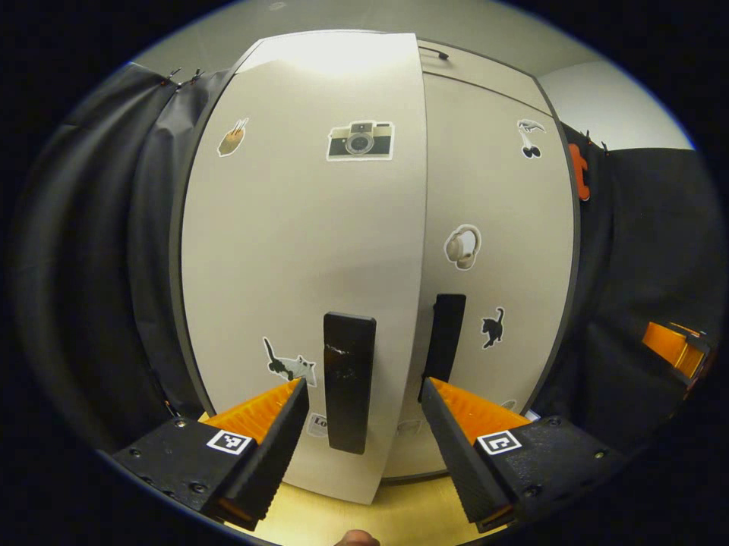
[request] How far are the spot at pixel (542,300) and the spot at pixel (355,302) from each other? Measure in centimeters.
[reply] Approximately 24.9 cm.
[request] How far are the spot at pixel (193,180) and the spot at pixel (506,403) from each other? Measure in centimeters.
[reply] Approximately 52.4 cm.
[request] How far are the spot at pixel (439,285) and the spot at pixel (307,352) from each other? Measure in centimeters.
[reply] Approximately 14.4 cm.
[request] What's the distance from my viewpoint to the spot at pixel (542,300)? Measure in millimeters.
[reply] Looks like 248 mm.
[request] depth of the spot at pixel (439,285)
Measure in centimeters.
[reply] Somewhere near 23.6 cm.
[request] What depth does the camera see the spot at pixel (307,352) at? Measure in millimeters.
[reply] Close to 182 mm.
